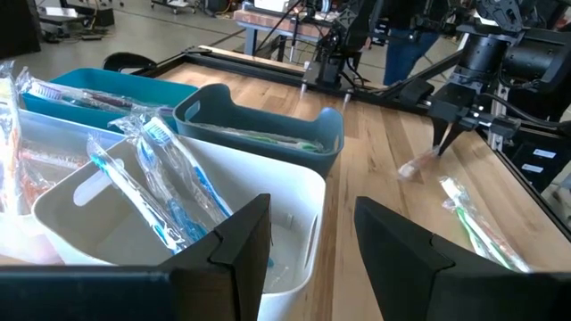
Input: The white bin near 299,193 — how far ahead of the fingertips along the approach axis?
Output: 6.6 in
Input: Check whether the end effector's approach axis comes within 1.4 in of the white bin near 299,193. Reply YES or NO.
Output: NO
